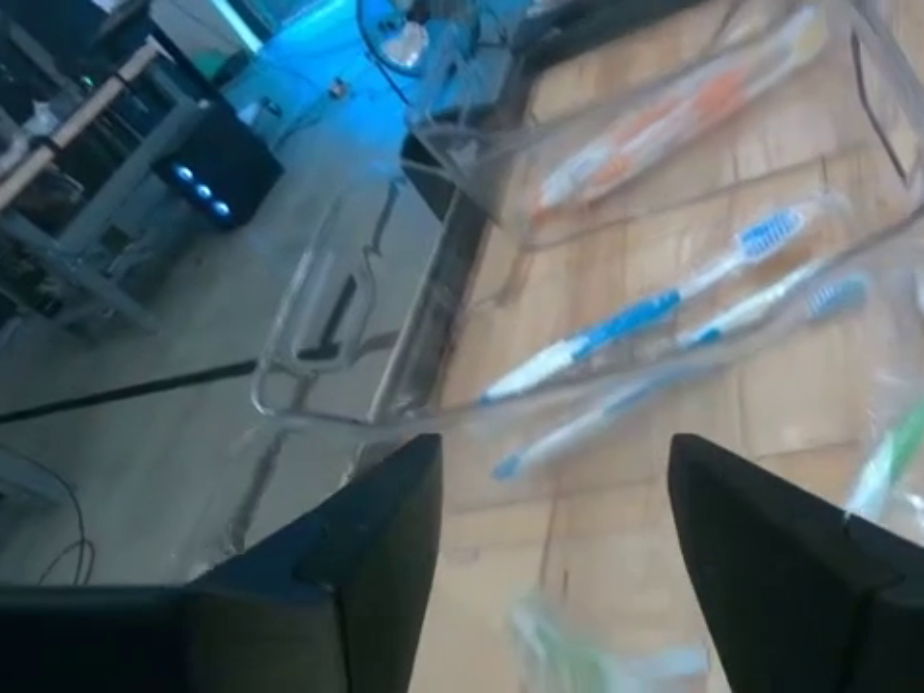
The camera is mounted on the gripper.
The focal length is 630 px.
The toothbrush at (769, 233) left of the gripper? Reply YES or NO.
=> NO
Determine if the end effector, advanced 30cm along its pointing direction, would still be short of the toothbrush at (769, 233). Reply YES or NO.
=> NO
